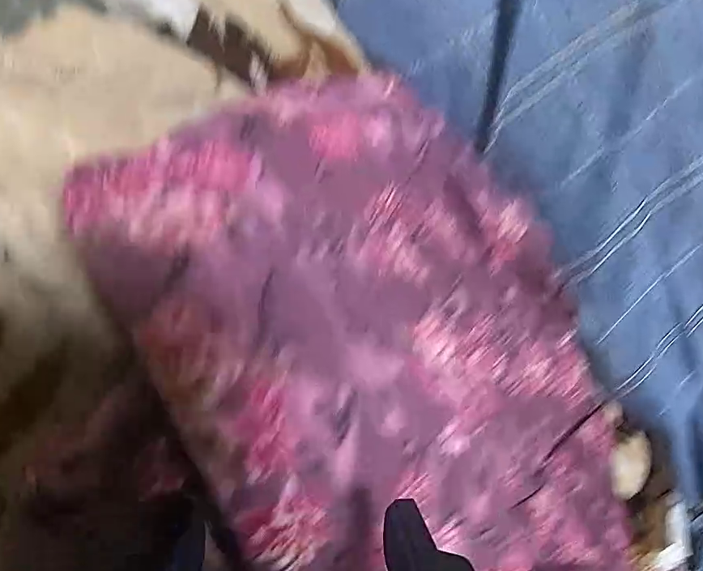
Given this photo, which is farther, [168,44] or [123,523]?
[168,44]

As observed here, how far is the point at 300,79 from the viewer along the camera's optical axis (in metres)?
0.228

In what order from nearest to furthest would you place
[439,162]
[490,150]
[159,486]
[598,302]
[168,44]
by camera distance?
[159,486] → [168,44] → [439,162] → [490,150] → [598,302]

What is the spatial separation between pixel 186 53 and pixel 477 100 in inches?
8.43

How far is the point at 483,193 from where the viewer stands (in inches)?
12.45

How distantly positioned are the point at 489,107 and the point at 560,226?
11.8 cm

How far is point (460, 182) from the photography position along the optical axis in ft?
1.001

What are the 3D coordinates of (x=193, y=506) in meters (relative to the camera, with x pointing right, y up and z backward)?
(-0.034, -0.047, -0.096)

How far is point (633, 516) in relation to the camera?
0.482m

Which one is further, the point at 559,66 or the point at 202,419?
the point at 559,66

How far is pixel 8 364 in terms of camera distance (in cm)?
9.5

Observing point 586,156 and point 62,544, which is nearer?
point 62,544

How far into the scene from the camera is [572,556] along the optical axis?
283 millimetres

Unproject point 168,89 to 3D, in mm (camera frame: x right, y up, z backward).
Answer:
(-64, 75, -166)

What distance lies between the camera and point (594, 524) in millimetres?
335

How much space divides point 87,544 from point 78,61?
0.469ft

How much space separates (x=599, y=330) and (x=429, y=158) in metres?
0.271

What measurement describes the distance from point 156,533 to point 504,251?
287mm

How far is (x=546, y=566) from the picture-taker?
10.25 inches

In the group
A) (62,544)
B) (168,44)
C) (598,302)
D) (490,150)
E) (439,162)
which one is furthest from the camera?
(598,302)

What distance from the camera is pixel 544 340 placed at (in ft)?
1.203

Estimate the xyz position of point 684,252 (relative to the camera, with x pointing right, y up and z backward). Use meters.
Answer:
(0.325, 0.049, -0.410)

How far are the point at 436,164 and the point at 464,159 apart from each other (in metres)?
0.034
